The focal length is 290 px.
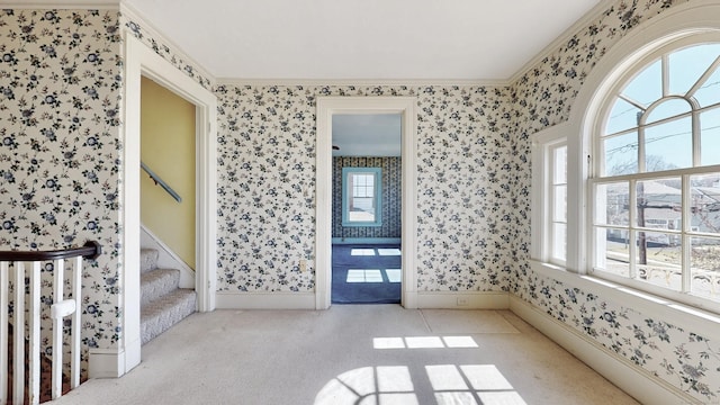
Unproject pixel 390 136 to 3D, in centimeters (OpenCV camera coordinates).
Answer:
(63, -133, 578)

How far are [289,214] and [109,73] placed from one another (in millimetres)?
1782

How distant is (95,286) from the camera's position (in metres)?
1.88

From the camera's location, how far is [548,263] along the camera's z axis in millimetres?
2506

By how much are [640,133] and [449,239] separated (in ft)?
5.72

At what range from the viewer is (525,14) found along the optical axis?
6.54ft

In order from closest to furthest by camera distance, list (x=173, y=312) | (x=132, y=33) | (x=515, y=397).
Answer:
(x=515, y=397)
(x=132, y=33)
(x=173, y=312)

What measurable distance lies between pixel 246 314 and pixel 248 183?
1354 mm

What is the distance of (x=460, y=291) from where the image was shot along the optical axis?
10.1 ft

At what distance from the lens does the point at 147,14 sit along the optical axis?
2010mm

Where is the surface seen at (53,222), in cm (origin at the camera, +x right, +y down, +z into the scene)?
(-201, 13, 187)

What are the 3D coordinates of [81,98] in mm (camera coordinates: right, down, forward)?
(-1838, -687, 1882)

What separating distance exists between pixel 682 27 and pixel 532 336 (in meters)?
2.27

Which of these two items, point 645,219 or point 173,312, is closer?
point 645,219

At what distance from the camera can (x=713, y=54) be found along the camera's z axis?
1.43 metres

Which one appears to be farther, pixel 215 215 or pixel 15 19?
pixel 215 215

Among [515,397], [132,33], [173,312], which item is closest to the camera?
[515,397]

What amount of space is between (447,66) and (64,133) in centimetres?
305

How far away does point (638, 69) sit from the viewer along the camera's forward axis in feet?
5.81

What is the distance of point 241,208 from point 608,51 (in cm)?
332

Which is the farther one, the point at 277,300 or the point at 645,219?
the point at 277,300

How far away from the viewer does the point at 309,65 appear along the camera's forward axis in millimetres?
2740

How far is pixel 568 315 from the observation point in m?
2.23
